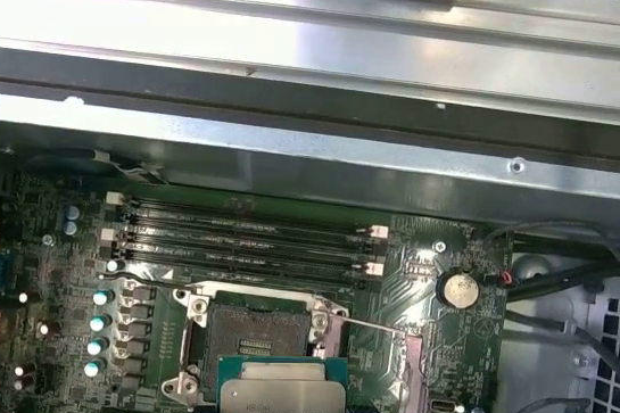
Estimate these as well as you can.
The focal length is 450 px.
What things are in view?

A green circuit board, a processor chip, a processor socket, memory slots, a coin battery, capacitors, dark cables and a metal case are in view.

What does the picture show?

It shows the inside of a metal computer case, with a processor chip close to an open socket on a green circuit board.

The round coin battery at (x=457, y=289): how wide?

0.9 inches

